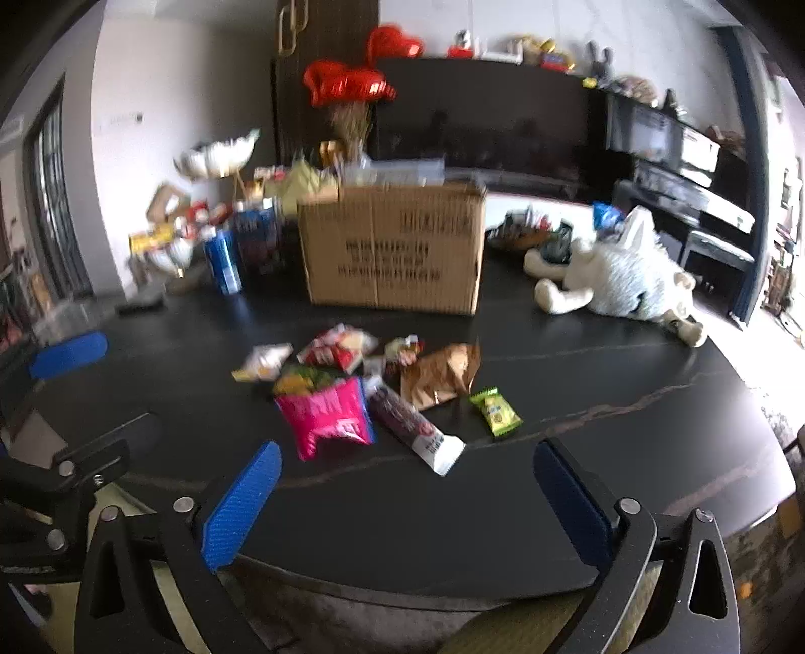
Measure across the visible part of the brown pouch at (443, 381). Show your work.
Real size ≈ 4.7 cm
Opposite edges: (433, 352), (450, 400)
Size in pixels = sqrt((450 - 433)^2 + (400 - 352)^2) = 51 px
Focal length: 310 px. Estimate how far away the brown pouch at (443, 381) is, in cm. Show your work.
Distance = focal length * real size / size in pixels = 310 * 4.7 / 51 = 28.6 cm
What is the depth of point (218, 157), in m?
0.460
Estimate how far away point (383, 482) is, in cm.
22.2
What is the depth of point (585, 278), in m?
0.399
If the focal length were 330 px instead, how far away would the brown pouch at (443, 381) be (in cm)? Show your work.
Distance = focal length * real size / size in pixels = 330 * 4.7 / 51 = 30.4 cm
